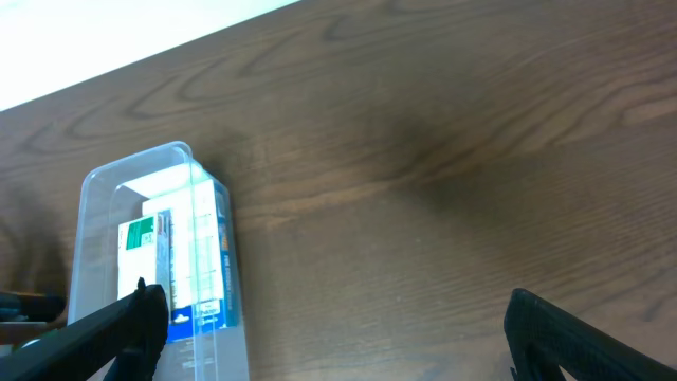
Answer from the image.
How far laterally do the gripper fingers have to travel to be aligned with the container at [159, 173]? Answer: Left 210 millimeters
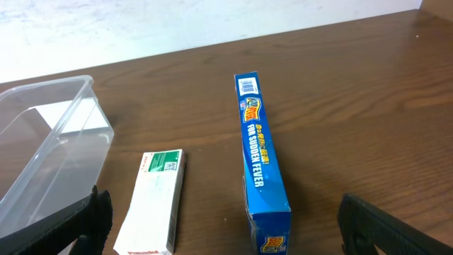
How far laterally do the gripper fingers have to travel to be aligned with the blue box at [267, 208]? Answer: Right 27 millimeters
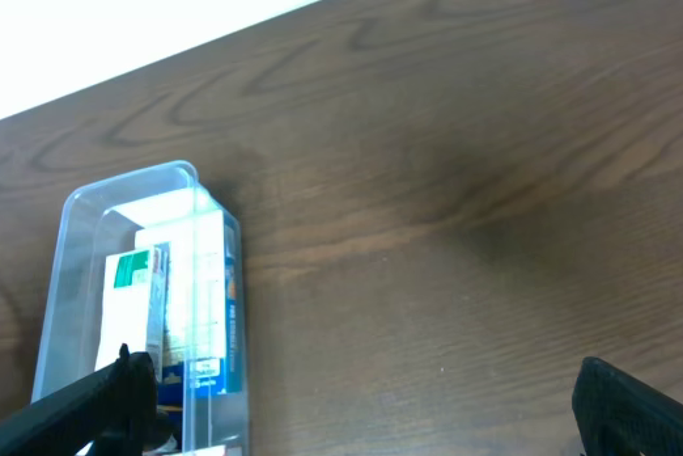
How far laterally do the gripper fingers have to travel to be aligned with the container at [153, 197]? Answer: Left 197 millimeters
